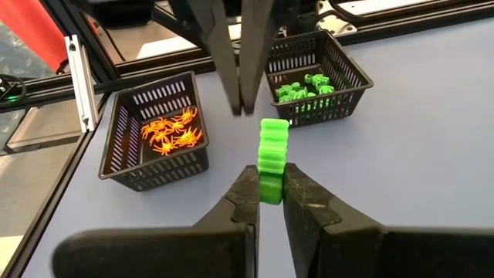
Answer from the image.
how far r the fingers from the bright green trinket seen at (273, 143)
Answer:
Roughly 19mm.
